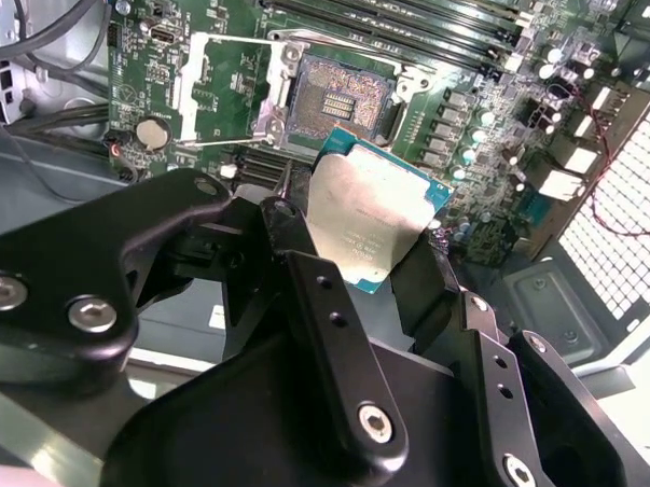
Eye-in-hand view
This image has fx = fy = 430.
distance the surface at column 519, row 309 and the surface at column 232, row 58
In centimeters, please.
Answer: The distance is about 23.5 centimeters.
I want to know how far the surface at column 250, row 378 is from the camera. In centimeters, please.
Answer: Somewhere near 6.8 centimeters.
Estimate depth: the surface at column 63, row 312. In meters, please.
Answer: Looks like 0.060 meters.
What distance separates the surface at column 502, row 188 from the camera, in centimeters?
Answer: About 30.2 centimeters from the camera.
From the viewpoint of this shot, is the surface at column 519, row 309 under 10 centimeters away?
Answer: nope
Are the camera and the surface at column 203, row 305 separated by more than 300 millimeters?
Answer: nope
